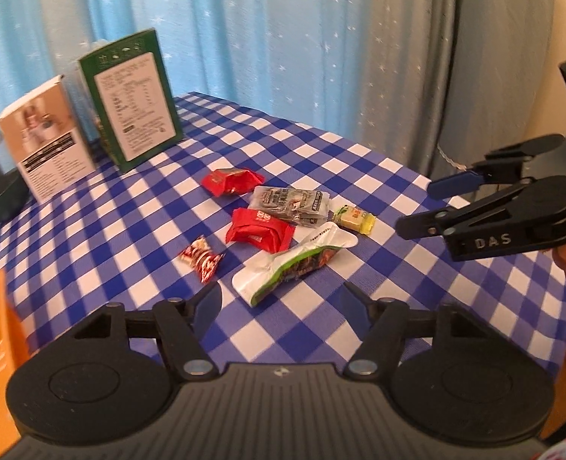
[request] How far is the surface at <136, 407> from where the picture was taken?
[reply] 4.4 cm
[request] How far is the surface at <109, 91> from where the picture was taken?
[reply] 30.9 cm
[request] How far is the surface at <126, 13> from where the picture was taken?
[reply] 45.9 cm
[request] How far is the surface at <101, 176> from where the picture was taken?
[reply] 39.7 cm
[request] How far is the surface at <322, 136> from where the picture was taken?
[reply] 42.3 cm
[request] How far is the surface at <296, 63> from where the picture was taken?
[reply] 74.7 cm
